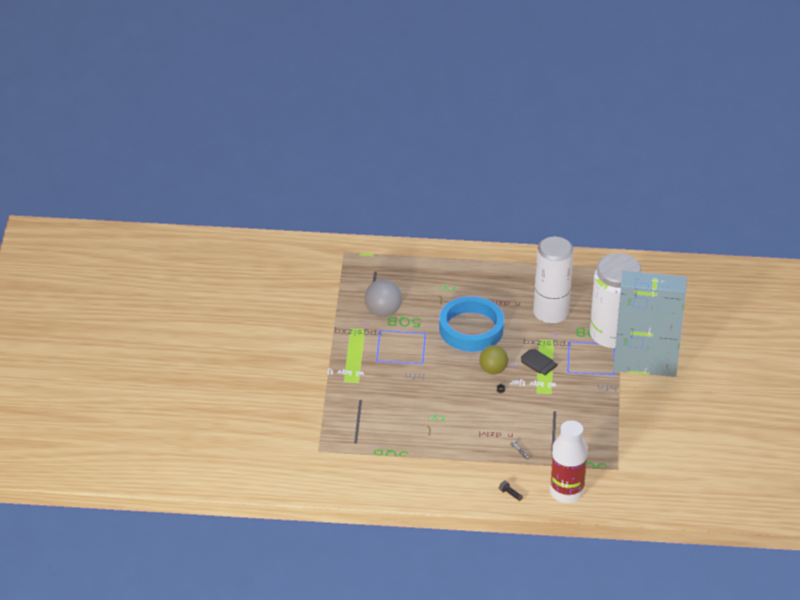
Query: Say how far the ball at x=493, y=359 is from the point at x=672, y=349. Round it.
Result: roughly 0.3 m
Query: If I'm looking through this camera, how far away is the point at x=459, y=306? Round it.
Result: roughly 4.2 m
Query: How far off is the bottle at x=569, y=464 from whoever took this picture? Round it.
Result: roughly 3.9 m
